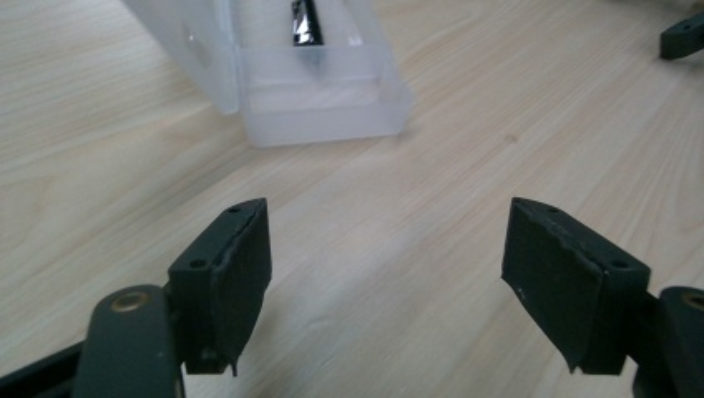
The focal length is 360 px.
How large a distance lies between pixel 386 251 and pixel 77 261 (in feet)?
0.349

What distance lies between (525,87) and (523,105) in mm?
17

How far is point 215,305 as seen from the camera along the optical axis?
6.6 cm

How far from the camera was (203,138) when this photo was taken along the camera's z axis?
0.509 ft

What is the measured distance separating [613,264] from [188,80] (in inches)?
7.11

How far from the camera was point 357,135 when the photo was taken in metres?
0.164

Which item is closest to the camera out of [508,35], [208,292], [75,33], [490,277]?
[208,292]

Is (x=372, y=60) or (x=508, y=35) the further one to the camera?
(x=508, y=35)

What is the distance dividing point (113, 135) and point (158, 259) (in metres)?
0.064

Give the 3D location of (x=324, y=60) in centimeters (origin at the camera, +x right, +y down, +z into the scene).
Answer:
(-1.4, -7.1, 18.5)

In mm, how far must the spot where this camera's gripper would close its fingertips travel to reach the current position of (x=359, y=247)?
25

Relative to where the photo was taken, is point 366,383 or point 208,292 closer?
point 208,292

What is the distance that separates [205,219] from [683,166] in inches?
9.05

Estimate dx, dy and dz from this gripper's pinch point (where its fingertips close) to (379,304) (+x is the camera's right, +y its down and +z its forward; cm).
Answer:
(0.0, 2.9, 1.1)

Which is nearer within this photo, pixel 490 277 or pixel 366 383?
pixel 366 383

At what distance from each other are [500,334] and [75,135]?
183 mm

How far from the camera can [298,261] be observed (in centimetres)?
13.0

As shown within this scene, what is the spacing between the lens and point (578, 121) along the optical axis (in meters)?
0.191

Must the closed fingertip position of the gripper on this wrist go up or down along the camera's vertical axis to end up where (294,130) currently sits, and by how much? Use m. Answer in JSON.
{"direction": "up", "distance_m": 0.037}

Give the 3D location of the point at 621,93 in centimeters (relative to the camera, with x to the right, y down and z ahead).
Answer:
(15.9, -6.3, 21.1)

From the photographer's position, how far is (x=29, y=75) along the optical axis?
0.163 metres

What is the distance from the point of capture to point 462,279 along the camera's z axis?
133 mm

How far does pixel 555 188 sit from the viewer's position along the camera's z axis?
0.163 meters

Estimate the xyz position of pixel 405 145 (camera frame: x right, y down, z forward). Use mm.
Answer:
(25, -25, 167)

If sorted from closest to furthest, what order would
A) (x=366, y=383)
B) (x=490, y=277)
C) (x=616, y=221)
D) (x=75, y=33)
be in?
(x=366, y=383), (x=490, y=277), (x=616, y=221), (x=75, y=33)

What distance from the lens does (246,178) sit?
14.7cm

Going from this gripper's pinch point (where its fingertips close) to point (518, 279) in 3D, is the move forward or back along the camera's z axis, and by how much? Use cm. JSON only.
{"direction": "back", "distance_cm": 2.1}
